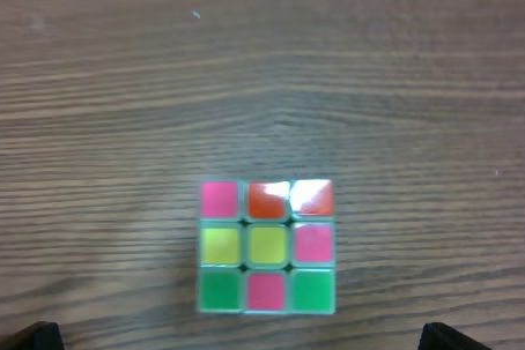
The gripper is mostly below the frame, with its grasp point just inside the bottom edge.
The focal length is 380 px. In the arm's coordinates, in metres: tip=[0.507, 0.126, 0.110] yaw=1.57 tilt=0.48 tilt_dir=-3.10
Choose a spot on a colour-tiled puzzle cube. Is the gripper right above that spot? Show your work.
Colour-tiled puzzle cube: pixel (266, 235)
Going straight down, the gripper lands at: (236, 299)
Error right in the picture: about 0.012 m
Error up in the picture: about 0.026 m
Picture right, in the arm's axes = (cos(yaw), sin(yaw)) = (cos(1.57), sin(1.57)) = (0.001, 1.000)
Picture up, in the arm's axes = (-sin(yaw), cos(yaw)) = (-1.000, 0.001)
Move = error right * picture right + error up * picture up = 0.012 * (0.001, 1.000) + 0.026 * (-1.000, 0.001) = (-0.026, 0.012) m
Target = tip + move = (0.507, 0.126) + (-0.026, 0.012) = (0.481, 0.138) m
Distance to move = sqrt((-0.026)^2 + 0.012^2) = 0.029 m
Lined up (within 0.02 m)? 0.029 >= 0.02, so no
